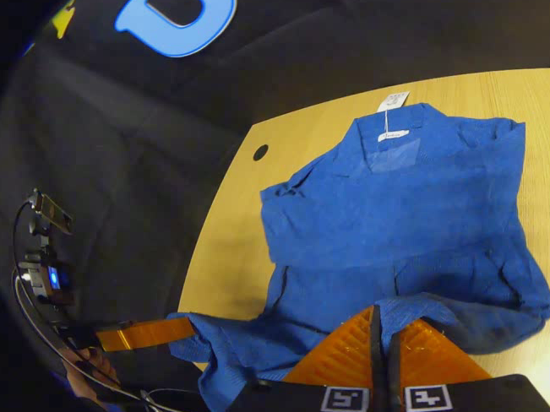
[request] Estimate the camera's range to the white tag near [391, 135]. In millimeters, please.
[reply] 409 mm
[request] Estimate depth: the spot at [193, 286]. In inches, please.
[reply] 26.4 in
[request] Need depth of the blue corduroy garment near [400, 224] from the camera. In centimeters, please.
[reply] 30.9 cm
